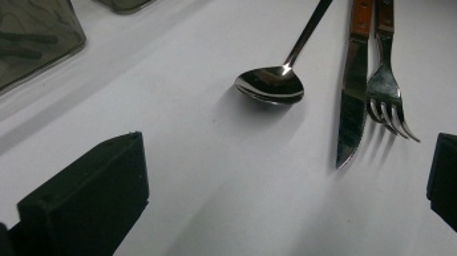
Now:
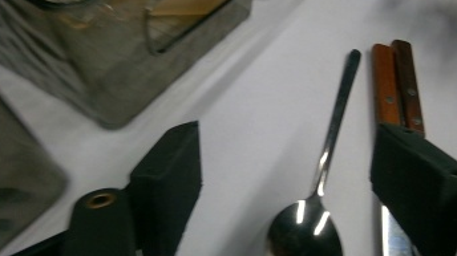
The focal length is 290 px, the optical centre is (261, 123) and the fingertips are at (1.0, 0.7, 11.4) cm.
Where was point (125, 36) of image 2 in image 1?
out of view
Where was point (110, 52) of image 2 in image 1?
out of view
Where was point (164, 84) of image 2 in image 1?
out of view
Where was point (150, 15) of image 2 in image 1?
out of view
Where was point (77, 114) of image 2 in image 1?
[96, 4]
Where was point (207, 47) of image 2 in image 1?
out of view
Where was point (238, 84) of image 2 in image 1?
out of view
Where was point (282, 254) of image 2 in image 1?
[251, 82]
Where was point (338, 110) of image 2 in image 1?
[318, 13]
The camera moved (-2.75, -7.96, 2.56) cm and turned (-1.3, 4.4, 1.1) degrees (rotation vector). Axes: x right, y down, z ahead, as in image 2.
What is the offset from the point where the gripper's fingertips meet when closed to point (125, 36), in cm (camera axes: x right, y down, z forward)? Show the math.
Match in image 1: out of view, so can't triangulate
Depth ≈ 12.5 cm
Right of the camera = (x − centre x) × depth / focal length = (125 − 261) × 12.5 / 290 = -5.9 cm
Down from the camera = (y − centre y) × depth / focal length = (36 − 123) × 12.5 / 290 = -3.8 cm
From the fingertips = (right, down, depth) − fingertips = (-5.9, -3.8, 12.5) − (1.0, 0.7, 11.4) = (-6.9, -4.5, 1.1) cm
Would the fingertips close on that exact spot? no
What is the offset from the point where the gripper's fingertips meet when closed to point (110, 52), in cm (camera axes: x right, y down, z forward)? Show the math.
Match in image 1: out of view, so can't triangulate
Depth ≈ 12.3 cm
Right of the camera = (x − centre x) × depth / focal length = (110 − 261) × 12.3 / 290 = -6.4 cm
Down from the camera = (y − centre y) × depth / focal length = (52 − 123) × 12.3 / 290 = -3.0 cm
From the fingertips = (right, down, depth) − fingertips = (-6.4, -3.0, 12.3) − (1.0, 0.7, 11.4) = (-7.4, -3.7, 0.9) cm
Would the fingertips close on that exact spot? no
